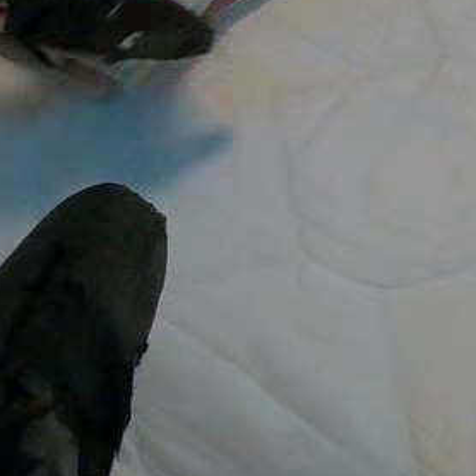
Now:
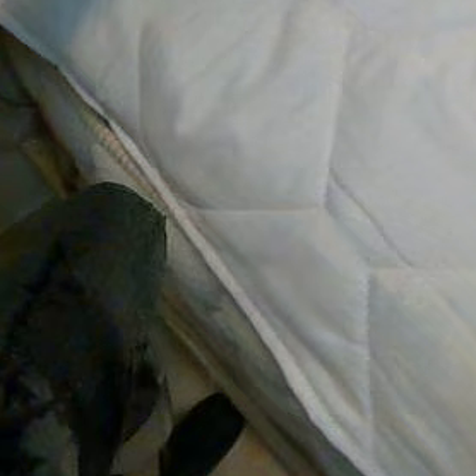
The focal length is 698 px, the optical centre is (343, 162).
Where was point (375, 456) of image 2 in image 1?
out of view
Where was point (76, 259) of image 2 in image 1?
on the gripper
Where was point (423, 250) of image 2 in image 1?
hidden
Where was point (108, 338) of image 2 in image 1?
on the gripper
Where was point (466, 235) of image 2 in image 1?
[185, 261]
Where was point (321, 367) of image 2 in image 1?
hidden
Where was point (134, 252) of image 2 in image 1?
on the gripper
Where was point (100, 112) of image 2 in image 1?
out of view
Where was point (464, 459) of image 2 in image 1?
out of view
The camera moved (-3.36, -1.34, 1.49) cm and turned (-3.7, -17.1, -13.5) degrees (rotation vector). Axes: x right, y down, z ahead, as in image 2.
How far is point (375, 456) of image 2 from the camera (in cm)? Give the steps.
Match in image 1: out of view, so can't triangulate
Depth ≈ 29.2 cm
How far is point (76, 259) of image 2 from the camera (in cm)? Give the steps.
Match in image 1: it moves with the camera, so can't triangulate
Depth ≈ 8.0 cm
